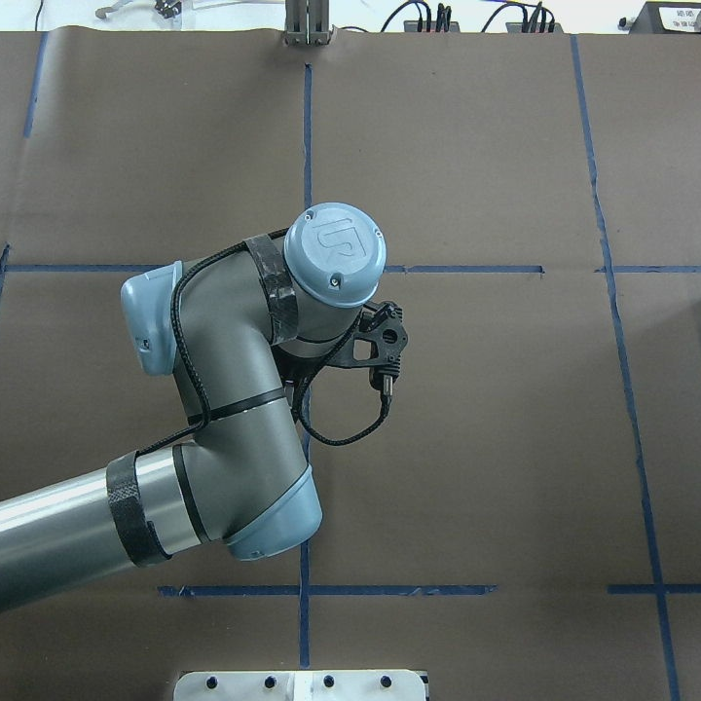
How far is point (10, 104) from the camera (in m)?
0.984
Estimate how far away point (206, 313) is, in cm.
47.8
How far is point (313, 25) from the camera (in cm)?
99.8
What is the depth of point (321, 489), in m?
0.796
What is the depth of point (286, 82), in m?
1.004
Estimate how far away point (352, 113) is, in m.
0.986
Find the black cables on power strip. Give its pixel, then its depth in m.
(543, 21), 1.129 m
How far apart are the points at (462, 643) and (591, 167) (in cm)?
65.6
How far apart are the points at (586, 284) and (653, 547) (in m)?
0.333
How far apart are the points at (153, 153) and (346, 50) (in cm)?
33.1
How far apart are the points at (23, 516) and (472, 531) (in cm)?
50.3
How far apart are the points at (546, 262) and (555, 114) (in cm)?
24.5
